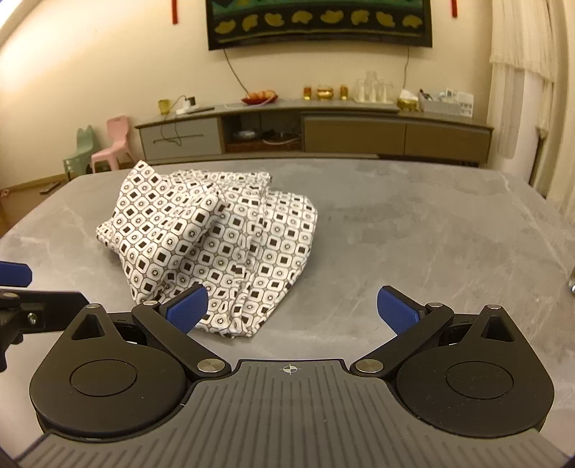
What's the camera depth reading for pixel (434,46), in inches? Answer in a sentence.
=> That's 51.8 in.
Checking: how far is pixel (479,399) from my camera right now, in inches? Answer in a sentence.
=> The depth is 1.6 in.
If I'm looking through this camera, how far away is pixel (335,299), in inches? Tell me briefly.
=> Approximately 9.1 in.
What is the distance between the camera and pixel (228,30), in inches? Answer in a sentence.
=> The camera is 52.4 in from pixel (228,30).
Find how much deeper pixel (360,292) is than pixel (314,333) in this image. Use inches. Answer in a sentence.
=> I'd say 1.3 in.
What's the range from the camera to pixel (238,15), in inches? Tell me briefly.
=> Roughly 49.6 in from the viewpoint.
